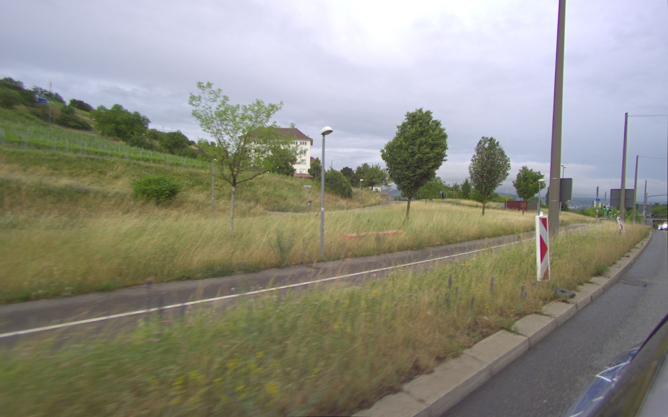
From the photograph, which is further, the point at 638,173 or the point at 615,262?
the point at 638,173

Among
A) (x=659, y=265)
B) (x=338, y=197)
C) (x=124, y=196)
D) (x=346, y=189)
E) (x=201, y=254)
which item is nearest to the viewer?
(x=201, y=254)

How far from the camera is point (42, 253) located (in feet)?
24.2

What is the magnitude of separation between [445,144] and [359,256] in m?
11.7

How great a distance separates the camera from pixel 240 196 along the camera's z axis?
34897mm

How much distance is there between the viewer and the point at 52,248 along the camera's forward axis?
8417mm

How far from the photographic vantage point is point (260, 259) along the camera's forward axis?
379 inches

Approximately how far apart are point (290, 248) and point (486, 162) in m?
25.5

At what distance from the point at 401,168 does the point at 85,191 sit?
62.4 feet

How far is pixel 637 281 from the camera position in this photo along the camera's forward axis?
7.28 m

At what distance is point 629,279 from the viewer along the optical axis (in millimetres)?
7572

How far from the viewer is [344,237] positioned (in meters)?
13.4

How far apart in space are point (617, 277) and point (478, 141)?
25733 millimetres

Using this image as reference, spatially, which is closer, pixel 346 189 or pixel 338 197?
pixel 338 197

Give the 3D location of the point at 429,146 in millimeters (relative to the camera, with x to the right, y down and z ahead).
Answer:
(5871, -3298, 20234)

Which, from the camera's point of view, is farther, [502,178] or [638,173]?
[638,173]

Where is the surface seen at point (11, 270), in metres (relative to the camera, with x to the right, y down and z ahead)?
(-5.96, 1.19, 6.47)

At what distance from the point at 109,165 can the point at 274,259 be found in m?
27.6

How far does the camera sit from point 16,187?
18.4m

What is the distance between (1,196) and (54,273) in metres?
14.7

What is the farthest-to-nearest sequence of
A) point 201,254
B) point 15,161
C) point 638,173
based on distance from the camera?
point 638,173, point 15,161, point 201,254

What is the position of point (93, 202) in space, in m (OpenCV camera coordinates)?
(-13.56, -0.10, 19.80)

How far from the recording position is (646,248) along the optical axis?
1343 cm
